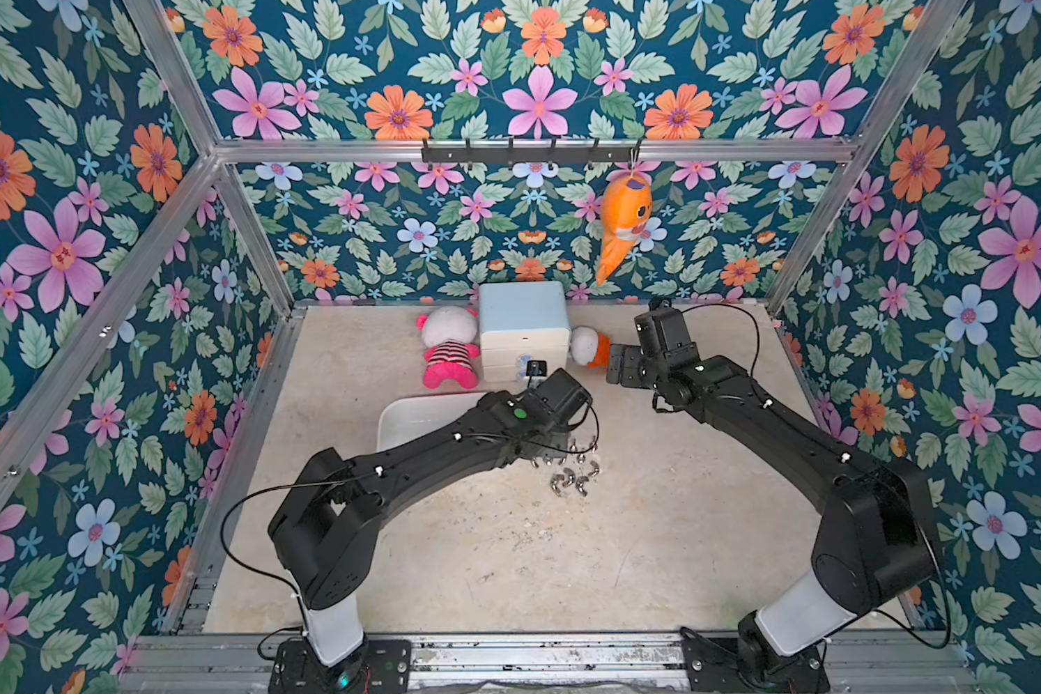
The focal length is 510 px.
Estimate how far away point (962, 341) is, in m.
0.767
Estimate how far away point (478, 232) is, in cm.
111.9
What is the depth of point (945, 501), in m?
0.808
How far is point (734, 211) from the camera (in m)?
1.081
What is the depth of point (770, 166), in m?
0.997
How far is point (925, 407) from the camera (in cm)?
83.7
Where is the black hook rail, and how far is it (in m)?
(595, 155), 0.934 m
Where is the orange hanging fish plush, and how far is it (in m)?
(628, 194), 0.935 m
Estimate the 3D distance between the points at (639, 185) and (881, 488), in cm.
63.9
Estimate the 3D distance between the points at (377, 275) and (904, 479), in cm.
104.0
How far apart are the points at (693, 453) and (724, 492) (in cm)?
8.6
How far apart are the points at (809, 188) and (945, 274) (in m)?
0.331
